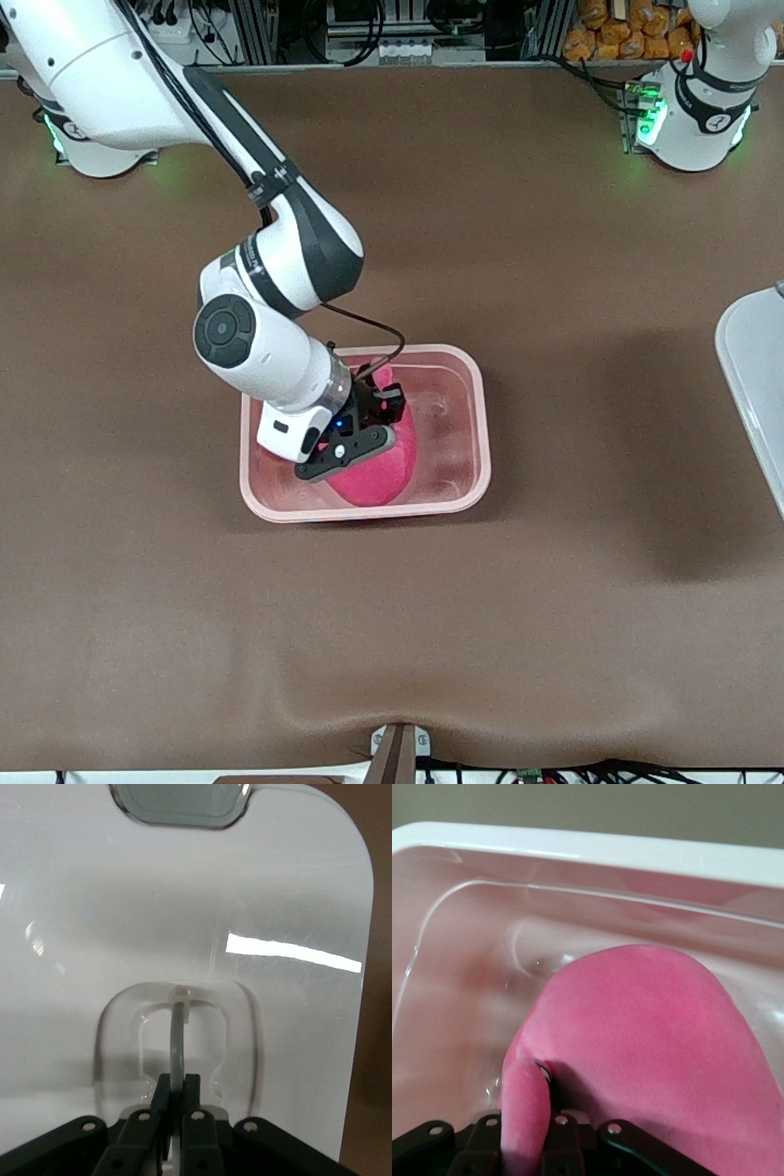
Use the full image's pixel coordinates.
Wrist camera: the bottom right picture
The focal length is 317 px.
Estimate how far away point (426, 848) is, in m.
0.143
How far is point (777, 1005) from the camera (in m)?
0.217
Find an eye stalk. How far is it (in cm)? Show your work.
Location: (522, 1110)
Edges: (501, 1117), (550, 1117)
Size in pixels = 550 − 501 = 49 px
True size ≈ 1.6 cm
Depth = focal length × true size / size in pixels = 317 × 1.6 / 49 = 10.4 cm
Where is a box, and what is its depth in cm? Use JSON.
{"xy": [457, 845], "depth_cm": 13.4}
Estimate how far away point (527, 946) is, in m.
0.274
